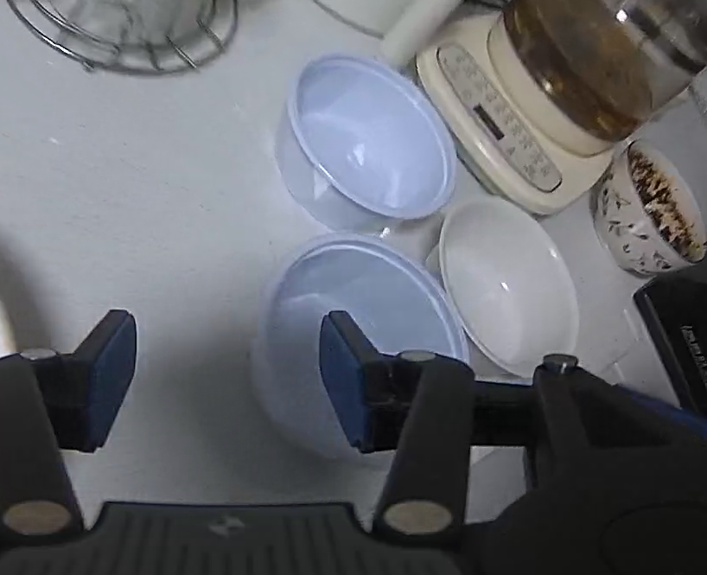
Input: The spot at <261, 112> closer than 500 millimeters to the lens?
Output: Yep.
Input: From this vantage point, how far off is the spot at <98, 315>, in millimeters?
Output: Roughly 289 millimeters.
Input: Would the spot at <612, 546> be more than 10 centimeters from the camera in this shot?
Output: Nope.
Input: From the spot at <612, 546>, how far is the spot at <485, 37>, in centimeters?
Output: Roughly 52 centimeters.
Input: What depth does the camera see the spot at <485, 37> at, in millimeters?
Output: Roughly 516 millimeters.
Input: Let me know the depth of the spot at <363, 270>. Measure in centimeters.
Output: Roughly 35 centimeters.
